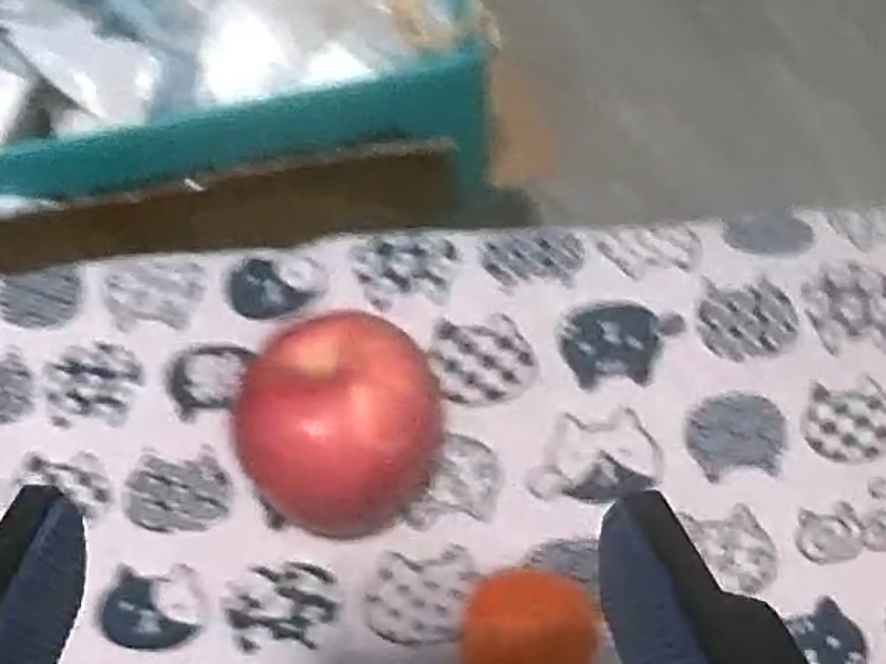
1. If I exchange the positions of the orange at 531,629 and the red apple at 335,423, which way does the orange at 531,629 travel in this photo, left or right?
left
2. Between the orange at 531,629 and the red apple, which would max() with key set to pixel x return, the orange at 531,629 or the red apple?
the orange
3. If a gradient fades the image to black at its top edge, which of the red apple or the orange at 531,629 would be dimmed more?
the red apple
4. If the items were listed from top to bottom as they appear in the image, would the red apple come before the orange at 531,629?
yes
